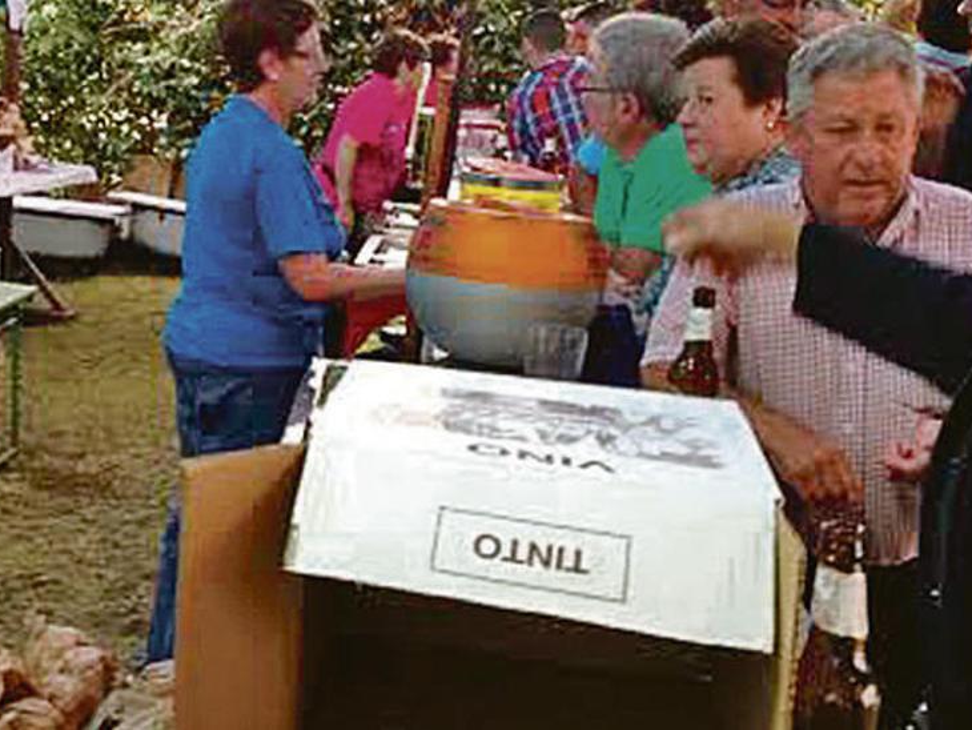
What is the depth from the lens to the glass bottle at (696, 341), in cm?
235.2
